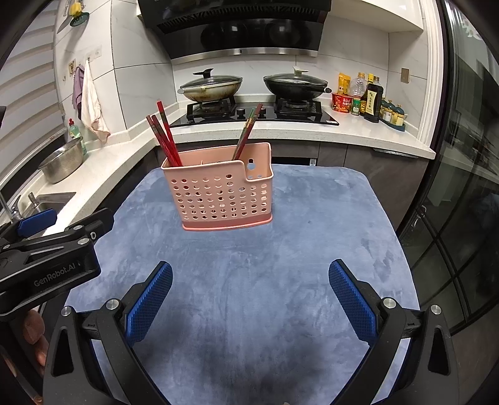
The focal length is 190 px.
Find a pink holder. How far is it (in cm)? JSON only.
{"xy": [219, 193], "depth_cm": 32.5}
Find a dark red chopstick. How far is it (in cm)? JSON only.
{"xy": [160, 103], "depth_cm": 26.1}
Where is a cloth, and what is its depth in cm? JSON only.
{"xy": [97, 127], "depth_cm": 60.2}
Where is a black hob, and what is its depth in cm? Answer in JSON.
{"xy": [226, 110], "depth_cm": 87.1}
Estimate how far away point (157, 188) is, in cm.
50.1
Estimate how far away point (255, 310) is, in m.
0.259
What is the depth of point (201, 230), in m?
0.379
